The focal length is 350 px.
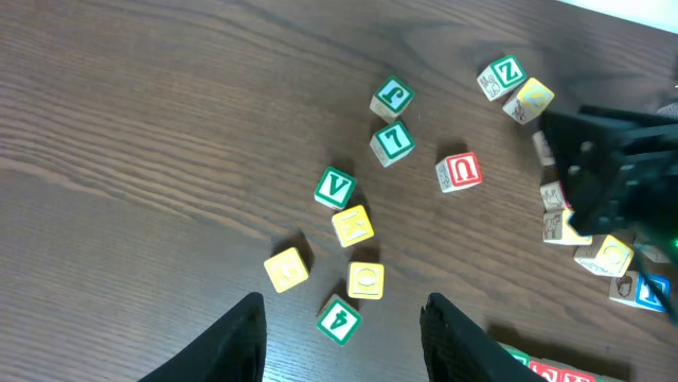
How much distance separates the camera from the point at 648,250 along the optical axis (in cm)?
34.6

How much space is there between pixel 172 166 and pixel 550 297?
1.300 ft

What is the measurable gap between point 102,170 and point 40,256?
9.4cm

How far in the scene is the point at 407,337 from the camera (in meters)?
0.324

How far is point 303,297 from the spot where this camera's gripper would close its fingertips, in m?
0.241

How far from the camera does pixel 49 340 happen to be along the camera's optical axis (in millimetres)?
304

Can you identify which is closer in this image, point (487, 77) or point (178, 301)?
point (178, 301)

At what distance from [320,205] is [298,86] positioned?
0.127m

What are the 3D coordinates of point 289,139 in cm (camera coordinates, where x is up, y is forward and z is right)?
(5.2, 35.0, -5.2)

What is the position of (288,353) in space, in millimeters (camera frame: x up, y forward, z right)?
(-149, 315, -48)

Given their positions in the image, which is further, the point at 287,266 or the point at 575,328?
the point at 575,328

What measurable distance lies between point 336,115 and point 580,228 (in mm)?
234

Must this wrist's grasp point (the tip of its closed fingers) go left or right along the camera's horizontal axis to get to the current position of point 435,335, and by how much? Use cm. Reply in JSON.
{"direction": "right", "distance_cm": 2.4}

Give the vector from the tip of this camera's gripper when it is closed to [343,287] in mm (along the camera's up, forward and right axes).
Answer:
(-57, 233, 3)

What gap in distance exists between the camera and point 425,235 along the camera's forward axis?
34.2 cm

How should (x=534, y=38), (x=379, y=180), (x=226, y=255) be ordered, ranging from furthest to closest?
(x=534, y=38) → (x=379, y=180) → (x=226, y=255)

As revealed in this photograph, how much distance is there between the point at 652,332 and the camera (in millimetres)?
340

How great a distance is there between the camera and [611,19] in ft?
1.308

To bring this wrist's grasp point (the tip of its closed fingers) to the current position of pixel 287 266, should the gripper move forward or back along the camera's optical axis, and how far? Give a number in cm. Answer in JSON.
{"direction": "forward", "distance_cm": 20.4}

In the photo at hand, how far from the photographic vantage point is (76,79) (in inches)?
13.66

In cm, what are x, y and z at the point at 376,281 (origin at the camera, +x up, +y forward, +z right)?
(-7.9, 30.2, 3.1)

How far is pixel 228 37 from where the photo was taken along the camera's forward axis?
36.5cm

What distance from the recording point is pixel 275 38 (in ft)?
1.207

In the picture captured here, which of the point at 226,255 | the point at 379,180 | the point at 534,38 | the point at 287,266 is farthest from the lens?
the point at 534,38

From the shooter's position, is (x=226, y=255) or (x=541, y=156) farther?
(x=541, y=156)

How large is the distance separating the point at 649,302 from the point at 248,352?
1.285 ft

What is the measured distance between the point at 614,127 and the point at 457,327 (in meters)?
0.217
